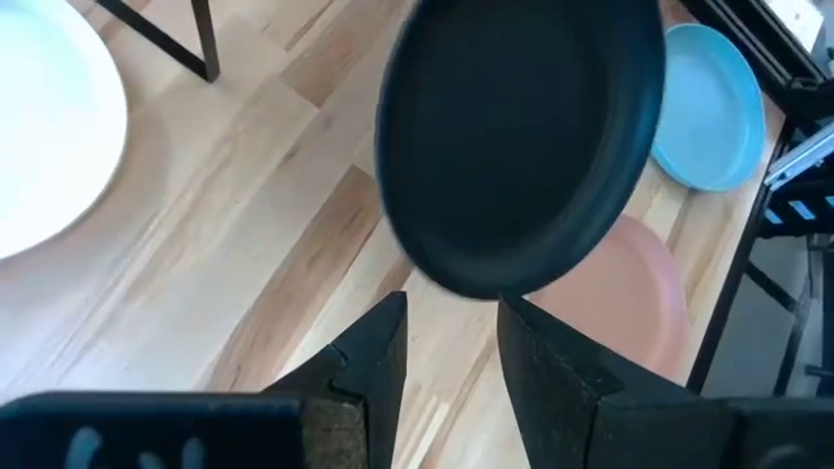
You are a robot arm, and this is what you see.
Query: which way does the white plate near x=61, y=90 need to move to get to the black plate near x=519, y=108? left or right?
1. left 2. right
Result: 2
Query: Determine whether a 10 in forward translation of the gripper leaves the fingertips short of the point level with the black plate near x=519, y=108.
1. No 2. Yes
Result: 1
